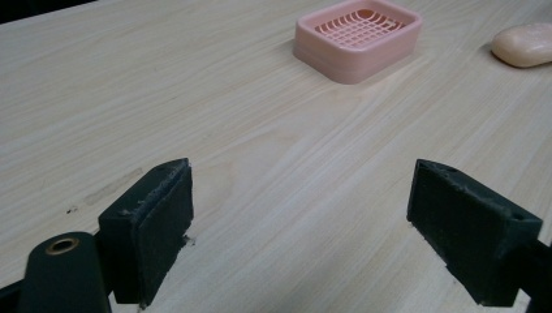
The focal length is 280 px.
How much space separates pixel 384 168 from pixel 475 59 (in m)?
0.203

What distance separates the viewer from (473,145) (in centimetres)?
22.2

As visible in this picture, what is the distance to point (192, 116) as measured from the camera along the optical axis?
0.237 meters

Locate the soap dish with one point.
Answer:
(357,37)

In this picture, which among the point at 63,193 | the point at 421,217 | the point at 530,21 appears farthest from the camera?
the point at 530,21

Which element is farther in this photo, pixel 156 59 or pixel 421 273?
pixel 156 59

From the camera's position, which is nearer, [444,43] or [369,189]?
[369,189]

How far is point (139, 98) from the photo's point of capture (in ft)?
0.823

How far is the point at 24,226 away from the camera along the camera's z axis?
17.2cm

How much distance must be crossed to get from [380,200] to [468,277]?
116mm

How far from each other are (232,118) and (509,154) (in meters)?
0.220

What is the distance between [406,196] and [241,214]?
112 mm

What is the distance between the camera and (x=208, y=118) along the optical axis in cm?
23.7

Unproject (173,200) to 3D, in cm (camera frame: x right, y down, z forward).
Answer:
(-2.9, 1.2, 8.1)

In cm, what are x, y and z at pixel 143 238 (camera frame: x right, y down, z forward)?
(-3.0, 1.9, 6.5)

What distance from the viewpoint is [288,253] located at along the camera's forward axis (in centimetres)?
16.5

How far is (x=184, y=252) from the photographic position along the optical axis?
164 millimetres

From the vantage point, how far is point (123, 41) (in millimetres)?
312
